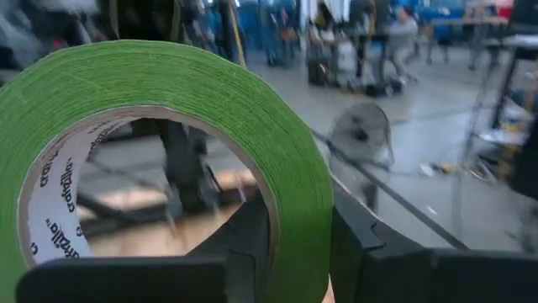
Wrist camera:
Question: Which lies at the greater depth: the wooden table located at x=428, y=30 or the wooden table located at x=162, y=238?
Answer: the wooden table located at x=428, y=30

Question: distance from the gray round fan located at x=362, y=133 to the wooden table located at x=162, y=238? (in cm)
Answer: 207.6cm

